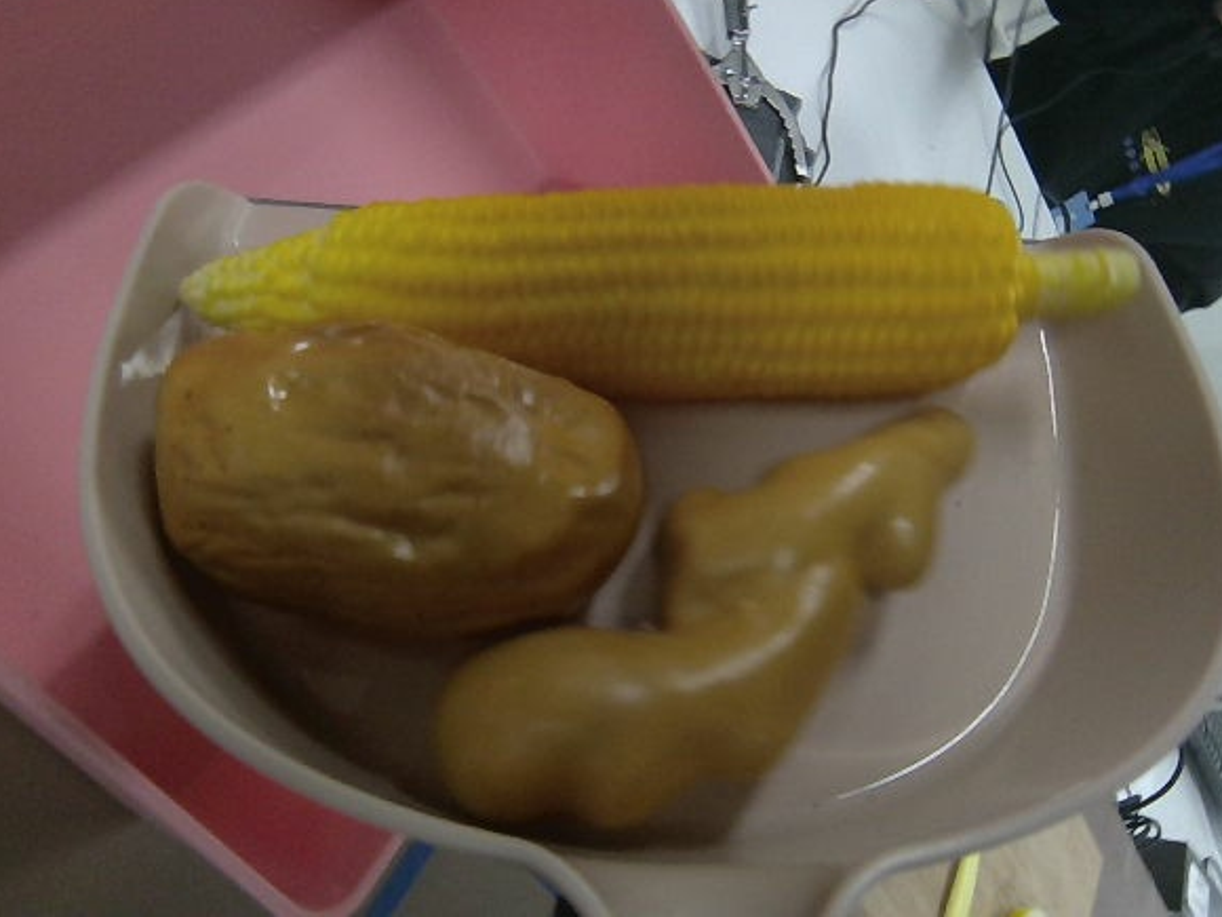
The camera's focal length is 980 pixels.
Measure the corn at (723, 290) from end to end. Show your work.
Actual size ≈ 20.4 cm
Endpoints: (182, 290), (1132, 290)
Size in pixels = 1132 - 182 = 950 px
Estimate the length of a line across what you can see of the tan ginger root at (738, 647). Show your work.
Actual size ≈ 3.7 cm
Endpoints: (664, 549), (798, 725)
Size in pixels = sqrt((798 - 664)^2 + (725 - 549)^2) = 221 px
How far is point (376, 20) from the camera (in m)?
0.401
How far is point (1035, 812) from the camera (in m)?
0.170
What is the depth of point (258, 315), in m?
0.186
